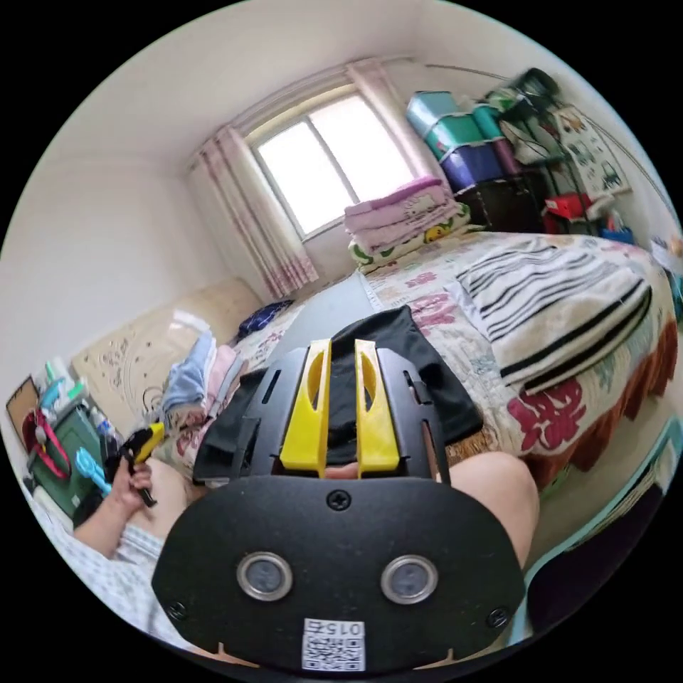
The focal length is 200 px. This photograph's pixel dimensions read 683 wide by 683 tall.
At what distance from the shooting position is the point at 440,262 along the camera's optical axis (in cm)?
89.7

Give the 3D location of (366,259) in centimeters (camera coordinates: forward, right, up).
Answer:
(150.4, 20.3, 70.3)

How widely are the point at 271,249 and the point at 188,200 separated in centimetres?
157.1

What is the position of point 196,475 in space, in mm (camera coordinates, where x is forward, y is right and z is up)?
(348, -346, -305)

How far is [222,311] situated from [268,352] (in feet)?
4.505

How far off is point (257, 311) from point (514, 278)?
2.353m

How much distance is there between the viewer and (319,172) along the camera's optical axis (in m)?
1.966

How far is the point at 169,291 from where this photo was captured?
1.462 m

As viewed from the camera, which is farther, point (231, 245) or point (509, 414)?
point (231, 245)

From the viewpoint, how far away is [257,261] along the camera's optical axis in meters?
2.218

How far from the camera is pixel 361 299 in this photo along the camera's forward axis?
0.951 metres

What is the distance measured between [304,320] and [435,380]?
945 mm

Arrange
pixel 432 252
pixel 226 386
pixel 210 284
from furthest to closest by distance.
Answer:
1. pixel 210 284
2. pixel 432 252
3. pixel 226 386

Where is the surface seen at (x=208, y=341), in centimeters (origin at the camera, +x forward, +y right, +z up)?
(77.2, -58.2, 2.6)

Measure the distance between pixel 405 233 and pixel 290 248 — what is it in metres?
1.316

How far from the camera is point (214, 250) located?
84.80 inches

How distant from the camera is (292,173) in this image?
198.8 cm

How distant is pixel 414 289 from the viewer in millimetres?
769

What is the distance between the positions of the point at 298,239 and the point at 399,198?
1265mm

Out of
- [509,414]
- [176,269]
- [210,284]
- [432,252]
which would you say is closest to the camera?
[509,414]

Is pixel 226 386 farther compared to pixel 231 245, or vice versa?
pixel 231 245

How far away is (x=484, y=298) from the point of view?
0.347 metres
